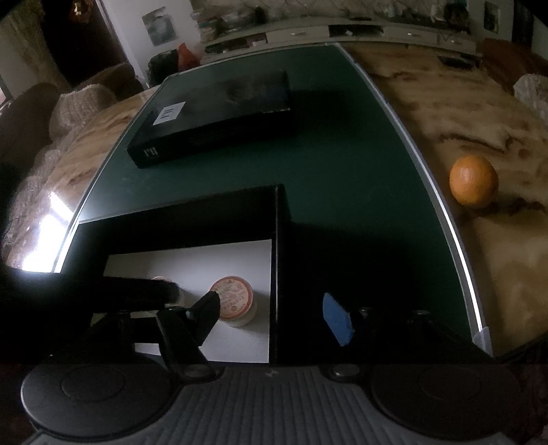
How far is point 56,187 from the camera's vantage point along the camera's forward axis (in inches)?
19.35

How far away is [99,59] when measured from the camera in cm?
160.2

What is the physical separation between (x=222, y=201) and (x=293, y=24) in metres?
1.925

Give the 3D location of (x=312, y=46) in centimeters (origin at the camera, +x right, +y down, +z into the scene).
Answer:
(12.3, -57.0, 60.8)

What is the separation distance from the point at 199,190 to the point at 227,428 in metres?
0.309

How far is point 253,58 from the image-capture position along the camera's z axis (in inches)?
24.22

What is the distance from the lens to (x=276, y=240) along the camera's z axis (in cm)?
18.7

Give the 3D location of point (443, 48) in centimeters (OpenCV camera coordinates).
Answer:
(137.2, -150.2, 126.1)

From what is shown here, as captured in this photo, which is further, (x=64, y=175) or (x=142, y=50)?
(x=142, y=50)

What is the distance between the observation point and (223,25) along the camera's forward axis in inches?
55.76

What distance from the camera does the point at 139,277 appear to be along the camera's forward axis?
0.854ft

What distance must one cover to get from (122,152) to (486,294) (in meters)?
0.633

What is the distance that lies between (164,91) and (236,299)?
680 mm

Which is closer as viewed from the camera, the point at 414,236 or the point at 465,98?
the point at 414,236

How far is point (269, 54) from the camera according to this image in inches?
24.02

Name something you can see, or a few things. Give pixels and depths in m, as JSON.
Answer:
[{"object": "green mat", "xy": [343, 164], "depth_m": 0.298}, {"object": "white label", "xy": [169, 113], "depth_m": 0.384}, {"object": "orange", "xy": [474, 180], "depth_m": 0.205}]

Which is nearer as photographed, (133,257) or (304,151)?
(133,257)

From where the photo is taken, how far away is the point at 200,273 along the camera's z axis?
0.248 m
